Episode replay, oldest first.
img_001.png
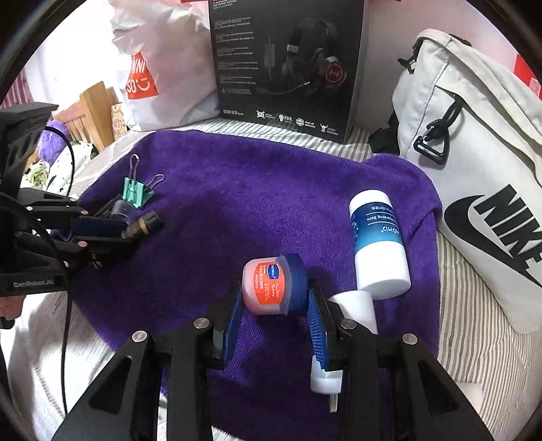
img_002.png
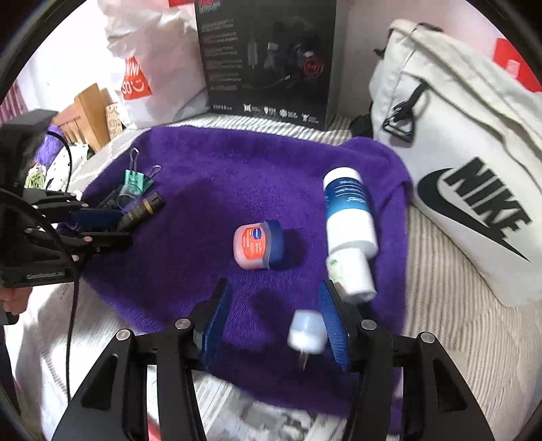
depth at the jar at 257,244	0.142 m
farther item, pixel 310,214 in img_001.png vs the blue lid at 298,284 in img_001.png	pixel 310,214 in img_001.png
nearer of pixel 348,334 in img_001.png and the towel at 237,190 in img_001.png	pixel 348,334 in img_001.png
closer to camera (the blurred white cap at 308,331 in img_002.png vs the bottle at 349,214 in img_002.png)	the blurred white cap
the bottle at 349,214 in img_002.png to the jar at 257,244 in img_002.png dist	0.067 m
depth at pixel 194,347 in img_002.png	0.066 m
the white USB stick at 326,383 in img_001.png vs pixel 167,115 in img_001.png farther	pixel 167,115 in img_001.png
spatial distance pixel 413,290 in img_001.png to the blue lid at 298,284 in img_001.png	0.079 m
